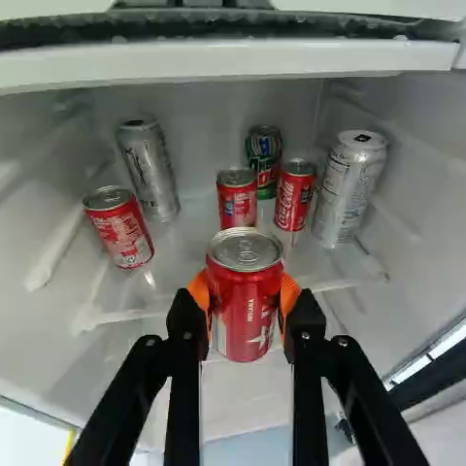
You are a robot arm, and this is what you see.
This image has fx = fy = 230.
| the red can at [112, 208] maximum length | 4.3 inches |
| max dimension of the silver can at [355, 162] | 6.1 inches |
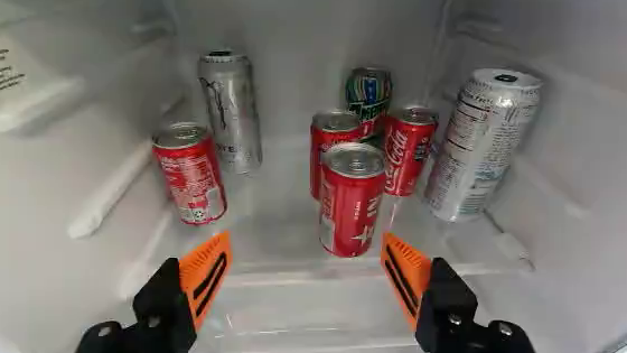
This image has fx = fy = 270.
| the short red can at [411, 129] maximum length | 4.2 inches |
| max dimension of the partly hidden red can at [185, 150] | 4.3 inches |
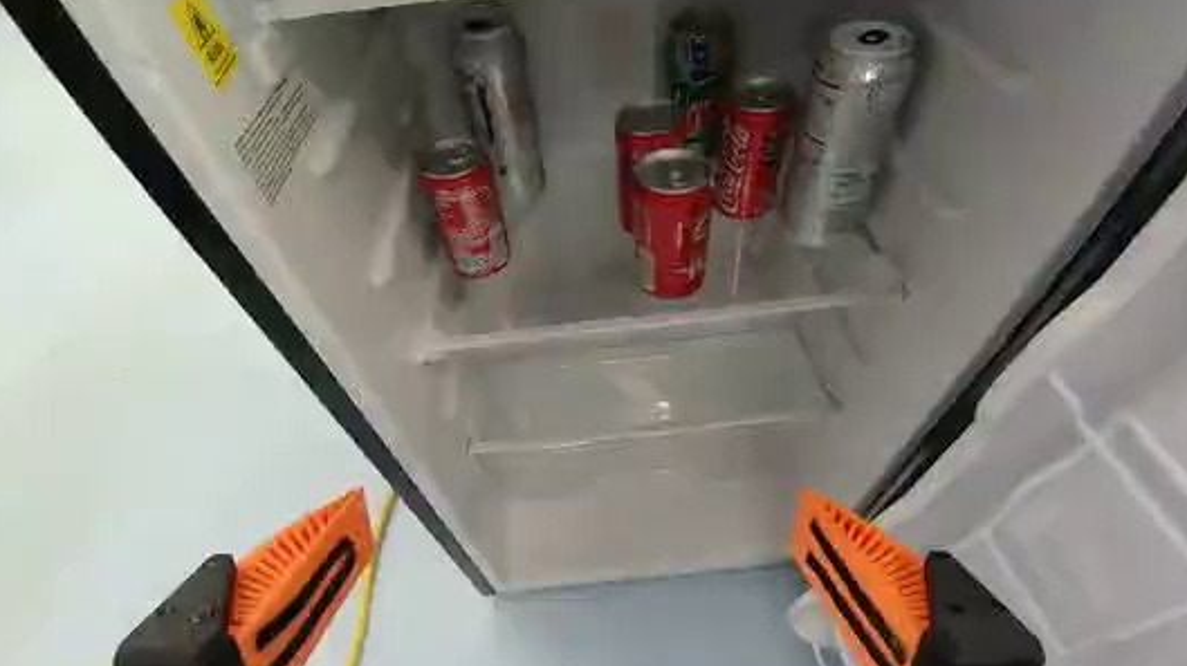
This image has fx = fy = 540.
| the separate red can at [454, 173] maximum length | 4.2 inches |
